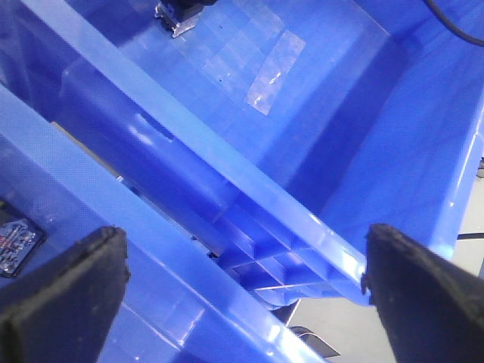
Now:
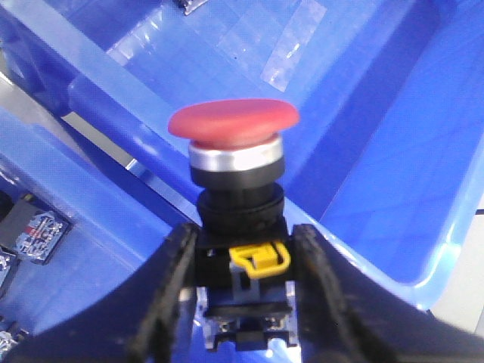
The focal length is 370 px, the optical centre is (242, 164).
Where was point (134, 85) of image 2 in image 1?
[133, 70]
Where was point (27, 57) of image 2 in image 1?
[15, 55]
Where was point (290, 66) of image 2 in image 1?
[272, 92]
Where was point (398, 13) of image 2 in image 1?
[370, 51]
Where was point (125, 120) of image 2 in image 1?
[121, 108]
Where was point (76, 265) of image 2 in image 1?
hidden
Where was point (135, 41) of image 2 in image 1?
hidden
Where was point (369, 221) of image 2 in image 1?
[357, 235]
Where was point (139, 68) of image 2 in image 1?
hidden
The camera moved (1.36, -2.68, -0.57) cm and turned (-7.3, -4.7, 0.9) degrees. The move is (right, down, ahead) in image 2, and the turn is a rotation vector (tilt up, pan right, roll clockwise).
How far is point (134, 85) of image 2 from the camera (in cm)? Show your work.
Same point in image 1: (133, 70)
Lens distortion: small
Corrected for the turn = (133, 70) rotated by (7.3, 4.7, -0.9) degrees = (160, 22)
Disparity in y = 22 - 85 = -63 px
Pixels from centre = 22 - 164 = -142 px
Depth = (focal length × move down - pixels from centre × move ahead) / disparity = (370 × (-2.68) - (-142) × (-0.57)) / (-63) = (-991.6 - 80.94) / (-63) = -1072.54 / (-63) = 17.0 cm
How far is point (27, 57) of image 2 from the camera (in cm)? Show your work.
Same point in image 1: (15, 55)
Lens distortion: small
Corrected for the turn = (15, 55) rotated by (7.3, 4.7, -0.9) degrees = (44, 11)
Disparity in y = 11 - 57 = -46 px
Pixels from centre = 11 - 164 = -153 px
Depth = (focal length × move down - pixels from centre × move ahead) / disparity = (370 × (-2.68) - (-153) × (-0.57)) / (-46) = (-991.6 - 87.21) / (-46) = -1078.81 / (-46) = 23.5 cm
